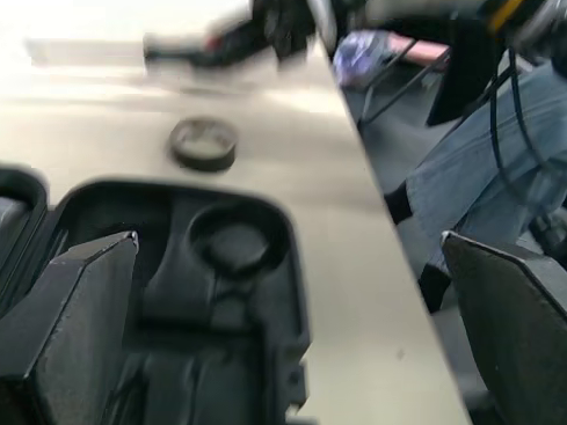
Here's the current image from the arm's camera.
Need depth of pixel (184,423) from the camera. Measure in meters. 0.180 m
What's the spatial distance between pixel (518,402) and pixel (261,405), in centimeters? 14.3 cm
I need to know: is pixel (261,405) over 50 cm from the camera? nope
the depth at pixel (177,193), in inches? 10.8 in
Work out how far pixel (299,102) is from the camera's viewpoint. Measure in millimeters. 406 mm
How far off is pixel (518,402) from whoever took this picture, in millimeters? 78 mm
